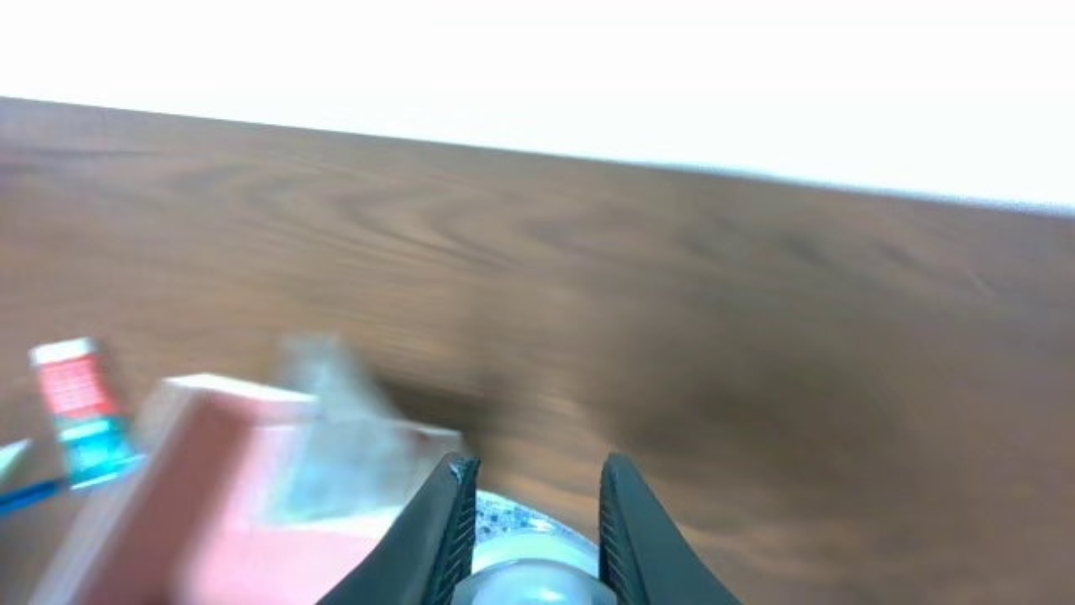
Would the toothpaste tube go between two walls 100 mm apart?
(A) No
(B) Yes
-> B
